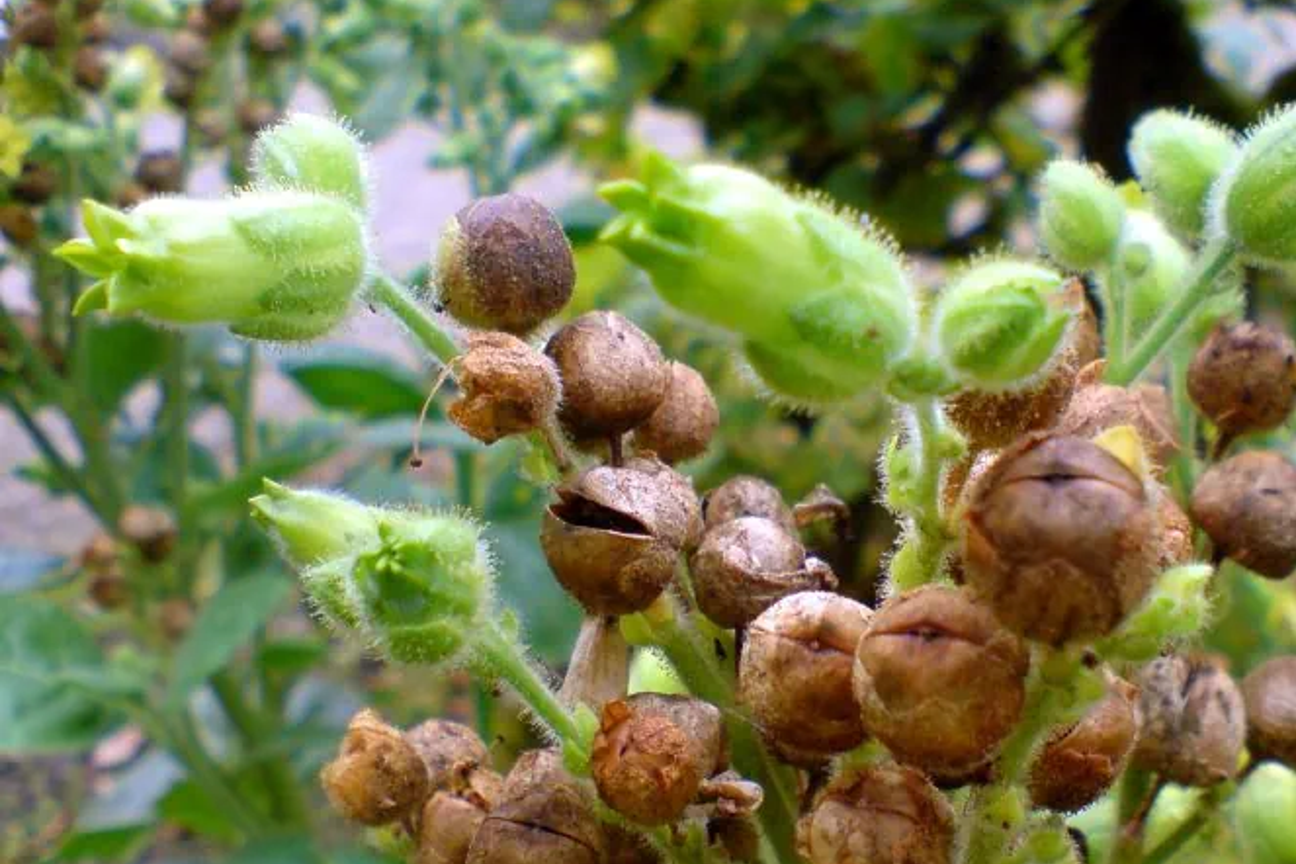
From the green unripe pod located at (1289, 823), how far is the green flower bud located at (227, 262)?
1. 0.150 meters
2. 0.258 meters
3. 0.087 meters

3. 0.087 meters

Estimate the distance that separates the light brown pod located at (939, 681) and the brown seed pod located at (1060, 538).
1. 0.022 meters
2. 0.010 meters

2. 0.010 meters

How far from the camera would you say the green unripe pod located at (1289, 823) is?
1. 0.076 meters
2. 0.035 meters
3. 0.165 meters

3. 0.165 meters

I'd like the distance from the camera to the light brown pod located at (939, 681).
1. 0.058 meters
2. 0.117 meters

2. 0.117 meters

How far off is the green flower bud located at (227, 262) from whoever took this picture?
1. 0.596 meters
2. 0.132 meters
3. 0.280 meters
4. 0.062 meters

2. 0.132 meters

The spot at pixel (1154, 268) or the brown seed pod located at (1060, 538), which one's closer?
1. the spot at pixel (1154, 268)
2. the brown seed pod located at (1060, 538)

2. the brown seed pod located at (1060, 538)

